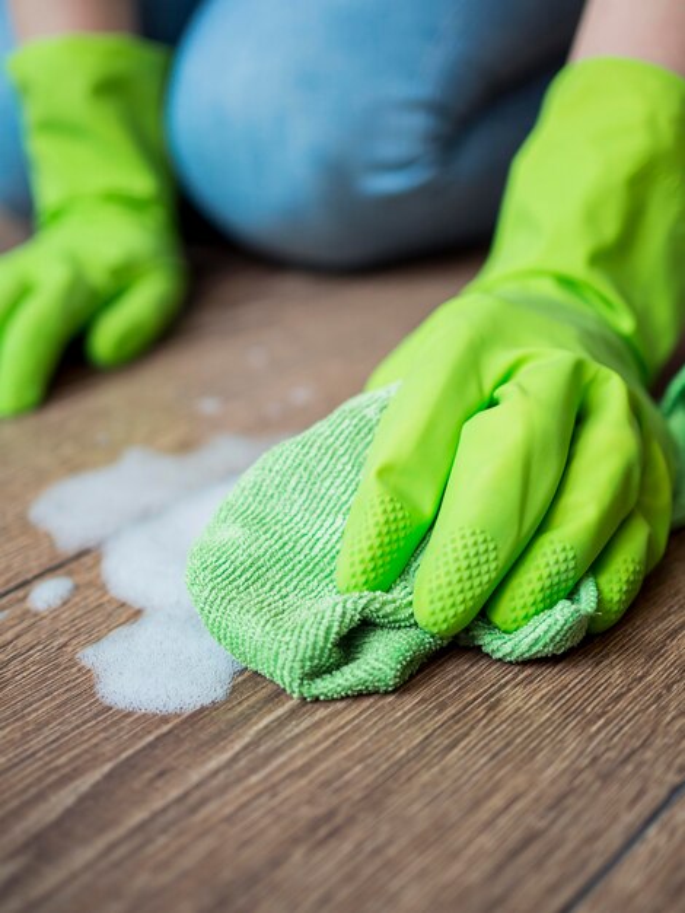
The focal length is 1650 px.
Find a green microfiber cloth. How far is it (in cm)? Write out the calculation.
Pixel: (298, 576)
Edge pixels: (210, 528), (564, 651)
Span in pixels = √((564 - 210)² + (651 - 528)²) = 375 px
Actual span ≈ 16.6 cm
Distance from the camera = focal length × actual span / span in pixels = 1650 × 16.6 / 375 = 73.0 cm
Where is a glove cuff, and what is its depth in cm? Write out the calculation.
Pixel: (94, 120)
Edge pixels: (77, 35), (108, 196)
Span in pixels = √((108 - 77)² + (196 - 35)²) = 164 px
Actual span ≈ 11.6 cm
Distance from the camera = focal length × actual span / span in pixels = 1650 × 11.6 / 164 = 116.7 cm
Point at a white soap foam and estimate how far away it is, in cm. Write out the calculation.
Pixel: (150, 568)
Edge pixels: (147, 451), (156, 711)
Span in pixels = √((156 - 147)² + (711 - 451)²) = 260 px
Actual span ≈ 13.1 cm
Distance from the camera = focal length × actual span / span in pixels = 1650 × 13.1 / 260 = 83.1 cm
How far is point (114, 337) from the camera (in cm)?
106.6
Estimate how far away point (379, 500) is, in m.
0.724
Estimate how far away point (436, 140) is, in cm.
114.9
